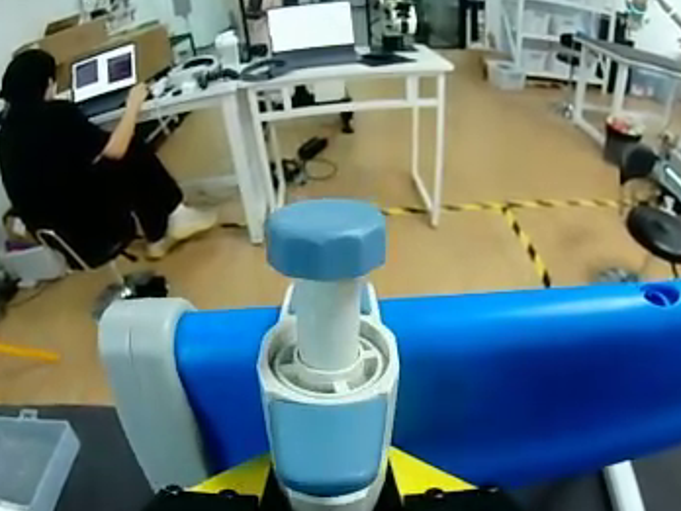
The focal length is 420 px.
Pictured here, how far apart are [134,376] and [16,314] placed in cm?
222.7

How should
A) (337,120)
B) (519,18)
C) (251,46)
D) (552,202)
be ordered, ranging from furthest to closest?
(251,46) > (519,18) > (337,120) > (552,202)

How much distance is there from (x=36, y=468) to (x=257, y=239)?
1599mm

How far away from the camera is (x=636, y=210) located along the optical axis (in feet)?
4.221

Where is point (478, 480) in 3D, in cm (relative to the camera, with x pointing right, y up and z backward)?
(4.5, -7.1, -11.4)

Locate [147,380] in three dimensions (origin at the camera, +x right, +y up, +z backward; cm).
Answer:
(-4.7, -3.0, -9.0)

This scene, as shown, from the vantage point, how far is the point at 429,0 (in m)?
4.683

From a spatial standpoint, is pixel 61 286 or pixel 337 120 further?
pixel 337 120

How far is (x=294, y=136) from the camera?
111.37 inches

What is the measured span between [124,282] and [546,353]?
1.812m

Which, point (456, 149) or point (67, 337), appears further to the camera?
point (456, 149)

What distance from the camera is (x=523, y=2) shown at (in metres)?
3.226

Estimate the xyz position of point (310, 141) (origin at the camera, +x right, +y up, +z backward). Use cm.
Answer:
(-19.0, 73.3, -260.5)

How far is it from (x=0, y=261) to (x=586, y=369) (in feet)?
8.889

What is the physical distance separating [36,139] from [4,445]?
3.665 feet

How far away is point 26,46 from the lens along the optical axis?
194.1 cm

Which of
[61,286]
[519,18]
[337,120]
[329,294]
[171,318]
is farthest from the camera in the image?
[519,18]

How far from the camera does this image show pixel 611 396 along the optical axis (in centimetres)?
9.9

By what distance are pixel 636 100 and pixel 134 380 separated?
17.201 ft

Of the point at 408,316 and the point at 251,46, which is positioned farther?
the point at 251,46

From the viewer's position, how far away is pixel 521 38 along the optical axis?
3.446m

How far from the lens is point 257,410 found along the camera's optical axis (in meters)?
0.097

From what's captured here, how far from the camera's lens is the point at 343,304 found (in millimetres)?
64
